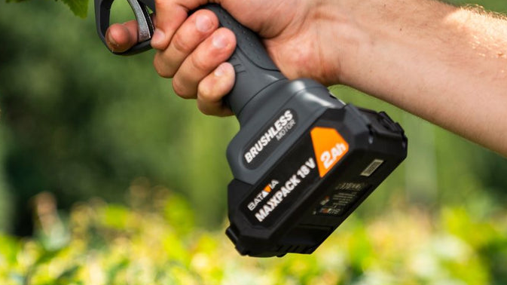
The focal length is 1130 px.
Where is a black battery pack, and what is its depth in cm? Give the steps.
Position in the image: (307, 171)
Edges: (230, 237), (384, 112)
Apparent size = sqrt((384 - 230)^2 + (237 - 112)^2) = 198 px
Real size: about 11.4 cm
Distance from the camera = focal length * real size / apparent size = 1130 * 11.4 / 198 = 65.1 cm
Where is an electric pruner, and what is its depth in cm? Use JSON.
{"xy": [273, 110], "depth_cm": 66.8}
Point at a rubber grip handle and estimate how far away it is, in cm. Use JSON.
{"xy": [244, 51], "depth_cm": 70.3}
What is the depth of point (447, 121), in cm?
69.0
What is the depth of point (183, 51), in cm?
71.3
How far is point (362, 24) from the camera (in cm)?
71.3
